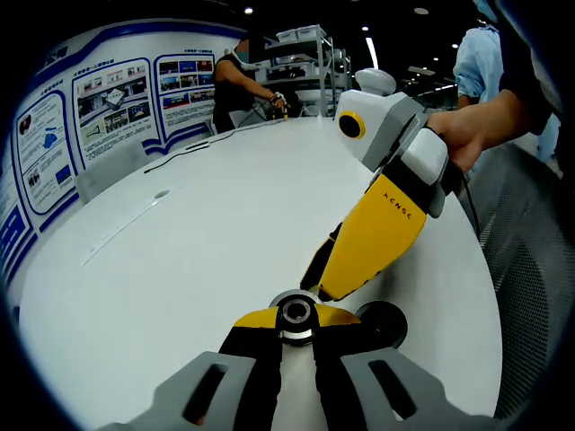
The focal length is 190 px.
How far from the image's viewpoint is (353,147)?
0.165m

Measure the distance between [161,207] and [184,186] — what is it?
0.093 meters

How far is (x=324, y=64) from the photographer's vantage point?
2139mm

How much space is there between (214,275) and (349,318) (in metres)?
0.141

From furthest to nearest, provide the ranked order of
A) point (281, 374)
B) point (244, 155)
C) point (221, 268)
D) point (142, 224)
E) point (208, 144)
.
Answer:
point (208, 144), point (244, 155), point (142, 224), point (221, 268), point (281, 374)

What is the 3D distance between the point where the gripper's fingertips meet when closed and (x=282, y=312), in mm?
13

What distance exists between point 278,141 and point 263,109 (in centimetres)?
109.5

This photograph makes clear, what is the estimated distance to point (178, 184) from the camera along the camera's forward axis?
1.305ft

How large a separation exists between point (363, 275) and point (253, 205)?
0.757 ft

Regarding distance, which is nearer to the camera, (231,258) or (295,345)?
(295,345)

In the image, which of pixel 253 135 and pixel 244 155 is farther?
pixel 253 135

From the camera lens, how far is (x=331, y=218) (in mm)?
240

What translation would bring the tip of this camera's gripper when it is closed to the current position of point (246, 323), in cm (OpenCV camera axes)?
(-2.7, -0.7, -3.2)

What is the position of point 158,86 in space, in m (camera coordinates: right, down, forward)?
(-1.459, -1.450, 1.279)

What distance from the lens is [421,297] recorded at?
5.22 inches

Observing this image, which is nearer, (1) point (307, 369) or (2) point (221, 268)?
(1) point (307, 369)

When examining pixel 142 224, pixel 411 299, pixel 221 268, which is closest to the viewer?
pixel 411 299

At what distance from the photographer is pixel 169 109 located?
1540mm

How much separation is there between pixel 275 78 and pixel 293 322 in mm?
2610

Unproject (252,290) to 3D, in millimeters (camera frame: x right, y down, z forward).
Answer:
(-36, 63, 160)

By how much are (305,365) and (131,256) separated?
264mm

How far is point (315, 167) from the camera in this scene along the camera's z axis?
0.395 meters

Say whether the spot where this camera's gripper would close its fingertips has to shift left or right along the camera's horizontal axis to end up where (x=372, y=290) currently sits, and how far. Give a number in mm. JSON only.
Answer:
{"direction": "right", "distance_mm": 66}

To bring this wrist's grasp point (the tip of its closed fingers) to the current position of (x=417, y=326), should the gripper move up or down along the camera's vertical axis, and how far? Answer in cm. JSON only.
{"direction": "down", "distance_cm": 2.7}

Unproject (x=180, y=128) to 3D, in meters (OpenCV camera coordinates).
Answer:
(-1.340, -1.085, 1.777)

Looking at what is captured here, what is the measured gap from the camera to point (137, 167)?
68.5cm

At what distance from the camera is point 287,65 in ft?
5.905
